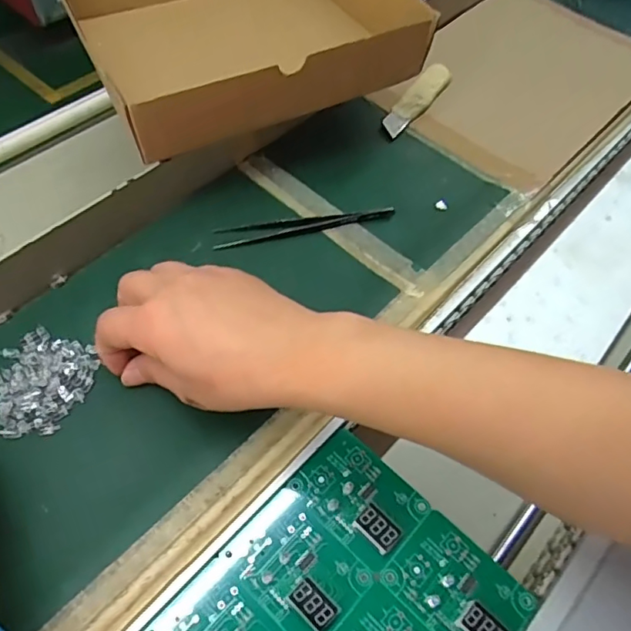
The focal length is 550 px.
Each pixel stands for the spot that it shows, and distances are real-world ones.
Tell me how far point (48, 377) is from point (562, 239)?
44.1cm

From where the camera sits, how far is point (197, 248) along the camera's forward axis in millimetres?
385

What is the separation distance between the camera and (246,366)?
258 millimetres

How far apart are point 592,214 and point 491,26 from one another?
213 mm

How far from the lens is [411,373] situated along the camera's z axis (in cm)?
24.6

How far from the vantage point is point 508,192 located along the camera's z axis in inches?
17.33

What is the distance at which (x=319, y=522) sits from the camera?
11.84 inches

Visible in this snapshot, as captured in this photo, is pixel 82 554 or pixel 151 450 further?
pixel 151 450

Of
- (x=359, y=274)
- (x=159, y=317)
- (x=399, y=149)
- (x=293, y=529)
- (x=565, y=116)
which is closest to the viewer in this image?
(x=159, y=317)

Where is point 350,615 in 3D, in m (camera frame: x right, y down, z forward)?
(0.018, 0.155, 0.277)

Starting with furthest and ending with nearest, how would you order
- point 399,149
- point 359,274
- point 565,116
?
point 565,116, point 399,149, point 359,274

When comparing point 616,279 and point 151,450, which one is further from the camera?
point 616,279

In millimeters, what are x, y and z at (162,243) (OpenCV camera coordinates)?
(-110, -51, 388)

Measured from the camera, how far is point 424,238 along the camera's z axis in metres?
0.406

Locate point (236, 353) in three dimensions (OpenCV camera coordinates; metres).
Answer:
(-0.038, 0.018, 0.259)

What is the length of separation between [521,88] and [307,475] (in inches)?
16.75

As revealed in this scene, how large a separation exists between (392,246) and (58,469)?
0.264m

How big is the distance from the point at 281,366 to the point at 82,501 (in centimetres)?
13.9

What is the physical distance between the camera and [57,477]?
0.293 meters

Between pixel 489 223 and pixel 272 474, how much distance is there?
251 millimetres

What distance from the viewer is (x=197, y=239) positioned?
0.390 metres

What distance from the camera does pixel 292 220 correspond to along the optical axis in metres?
0.404
